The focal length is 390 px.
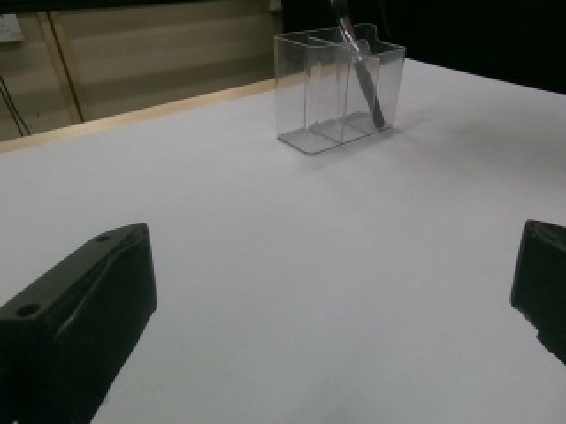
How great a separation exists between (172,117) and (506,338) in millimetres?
397

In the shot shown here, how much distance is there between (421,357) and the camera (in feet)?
0.62

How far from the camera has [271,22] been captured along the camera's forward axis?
1.71 meters

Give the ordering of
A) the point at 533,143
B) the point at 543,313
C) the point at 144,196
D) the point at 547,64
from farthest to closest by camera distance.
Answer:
the point at 547,64, the point at 533,143, the point at 144,196, the point at 543,313

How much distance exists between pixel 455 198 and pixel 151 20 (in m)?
1.43

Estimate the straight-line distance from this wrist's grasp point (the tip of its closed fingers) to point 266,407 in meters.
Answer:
0.10

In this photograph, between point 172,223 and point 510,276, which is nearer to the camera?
point 510,276

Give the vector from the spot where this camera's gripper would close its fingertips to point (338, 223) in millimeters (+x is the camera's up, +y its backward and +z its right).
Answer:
(-1, -169, 28)

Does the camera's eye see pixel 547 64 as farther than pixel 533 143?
Yes

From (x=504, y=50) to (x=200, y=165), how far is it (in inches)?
29.98

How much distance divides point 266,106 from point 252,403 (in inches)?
14.94

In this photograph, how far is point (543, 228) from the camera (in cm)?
7.8

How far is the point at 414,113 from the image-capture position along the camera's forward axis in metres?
0.47

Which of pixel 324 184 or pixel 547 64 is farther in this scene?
pixel 547 64

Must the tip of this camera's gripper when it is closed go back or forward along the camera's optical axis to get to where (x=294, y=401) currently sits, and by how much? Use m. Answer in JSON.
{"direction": "forward", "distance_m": 0.059}

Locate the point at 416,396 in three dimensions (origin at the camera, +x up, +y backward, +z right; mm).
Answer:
(-85, -173, 61)

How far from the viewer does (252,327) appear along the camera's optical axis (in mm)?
206

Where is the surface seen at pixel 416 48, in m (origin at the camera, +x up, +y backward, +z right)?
(0.418, -0.965, 0.341)

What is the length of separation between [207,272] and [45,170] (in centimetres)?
21.1

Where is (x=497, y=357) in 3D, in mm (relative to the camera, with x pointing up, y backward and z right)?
(-74, -189, 109)

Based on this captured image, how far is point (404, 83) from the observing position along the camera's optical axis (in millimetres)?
561

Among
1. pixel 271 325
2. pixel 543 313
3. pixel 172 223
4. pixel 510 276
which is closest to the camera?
pixel 543 313

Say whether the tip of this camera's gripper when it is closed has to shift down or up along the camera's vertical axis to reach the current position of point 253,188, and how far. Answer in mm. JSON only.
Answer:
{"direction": "up", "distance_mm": 28}

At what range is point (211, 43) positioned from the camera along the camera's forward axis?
1586 mm

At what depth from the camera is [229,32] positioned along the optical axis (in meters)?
1.61

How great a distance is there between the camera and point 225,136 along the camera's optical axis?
1.341ft

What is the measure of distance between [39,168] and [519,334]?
390mm
